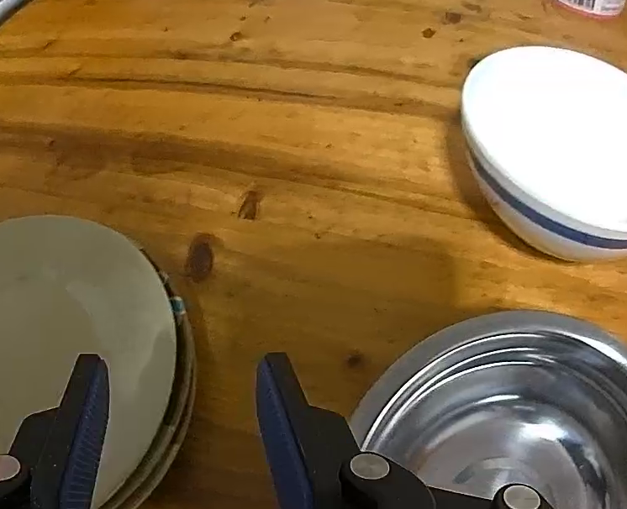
How far is pixel x=234, y=88 located from the shiny steel bowl at pixel x=524, y=446? No need to be exact. Don't use digits.
twenty-six centimetres
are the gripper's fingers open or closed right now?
the gripper's fingers are open, with a gap between them.
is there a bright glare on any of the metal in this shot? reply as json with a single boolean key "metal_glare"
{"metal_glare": true}
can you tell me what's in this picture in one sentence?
a robot gripper with two dark fingers is over a wooden table that has a stack of plates, a white bowl with a blue stripe and shiny metal dishware on it.
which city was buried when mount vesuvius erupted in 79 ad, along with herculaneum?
pompeii was buried in that eruption along with herculaneum.
At what distance from the camera does pixel x=313, y=283 appear? No need to be exact. Don't use digits.
twenty-three centimetres
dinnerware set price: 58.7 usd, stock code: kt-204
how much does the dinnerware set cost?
58.7 usd
When you look at this photo, can you tell me which of the two, pixel x=60, y=141 or the shiny steel bowl at pixel x=524, y=446, is positioned farther away from the camera that took it?
pixel x=60, y=141
